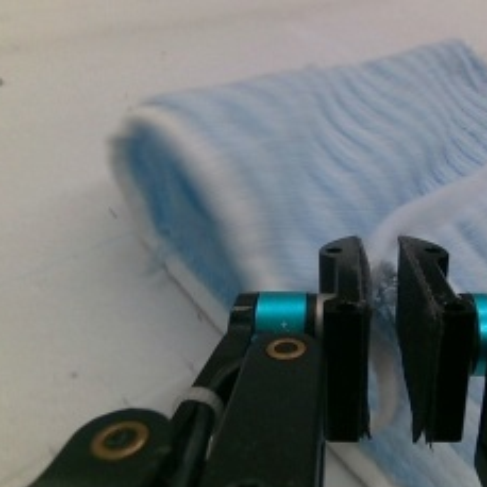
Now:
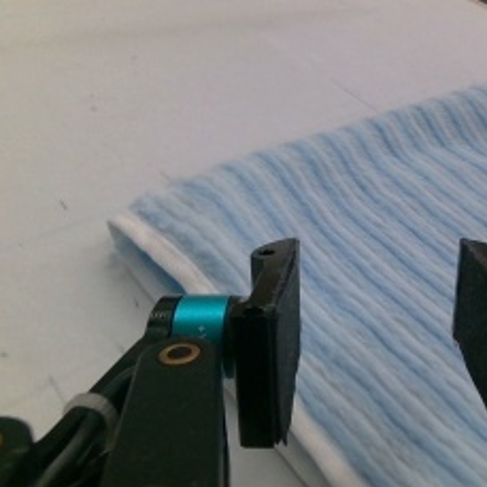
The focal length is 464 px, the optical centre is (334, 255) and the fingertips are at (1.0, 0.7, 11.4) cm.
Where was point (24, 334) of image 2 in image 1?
[91, 353]
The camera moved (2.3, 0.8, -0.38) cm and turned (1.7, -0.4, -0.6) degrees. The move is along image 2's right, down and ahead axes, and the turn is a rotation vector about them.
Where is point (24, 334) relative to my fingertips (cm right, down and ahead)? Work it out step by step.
Match in image 1: (91, 353)
Lens distortion: small
Without the rotation = (91, 353) rotated by (-1.7, 0.4, 0.6) degrees = (92, 365)
Parallax in x = 92 - 24 = 68 px
Pixels from centre = 92 - 334 = -242 px
Depth = (focal length × move right - pixels from centre × move ahead) / parallax = (464 × 2.3 - (-242) × (-0.38)) / 68 = (1067.2 - 91.96) / 68 = 975.24 / 68 = 14.3 cm
Right of the camera = (x - centre x) × depth / focal length = (24 - 334) × 14.3 / 464 = -9.6 cm
Down from the camera = (y - centre y) × depth / focal length = (334 - 255) × 14.3 / 464 = 2.4 cm
Offset = (right, down, depth) - fingertips = (-9.6, 2.4, 14.3) - (1.0, 0.7, 11.4) = (-10.6, 1.7, 2.9) cm
Would closing now pinch that exact spot? no
